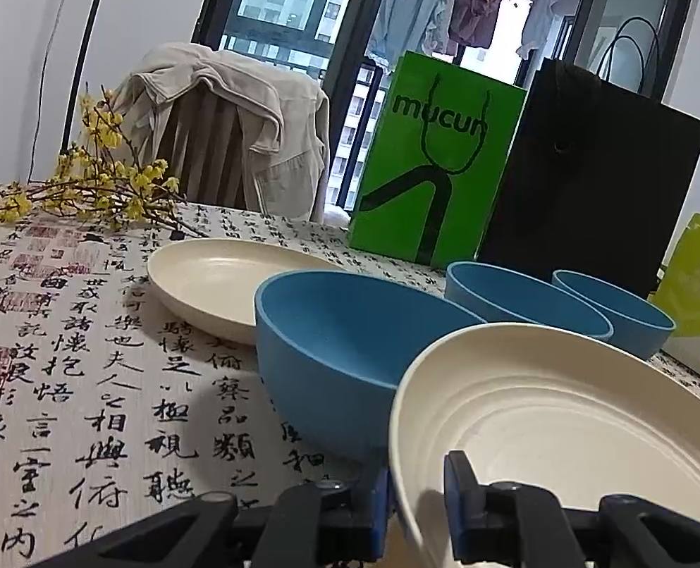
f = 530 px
- What's the distance to the spot at x=695, y=287 from the camera position?
[A] 62 cm
[B] 29 cm
- [A]
- What's the distance to the cream plate near x=567, y=448 from the camera position?
[A] 6 cm
[B] 20 cm
[C] 9 cm
[D] 13 cm
- [B]
- What's the distance to the spot at x=515, y=32 from the camera position?
[A] 151 cm
[B] 321 cm
- [B]
- What's the distance to the spot at x=622, y=307 from the camera position?
[A] 28 cm
[B] 59 cm
- [B]
- What's the distance to the spot at x=604, y=226 from the camera position?
[A] 69 cm
[B] 43 cm
- [A]
- What's the distance to the spot at x=108, y=52 from the camera position?
[A] 78 cm
[B] 159 cm
- [B]
- Tell which is farther away: the spot at x=504, y=250 or the spot at x=56, y=539.
[A] the spot at x=504, y=250
[B] the spot at x=56, y=539
- [A]
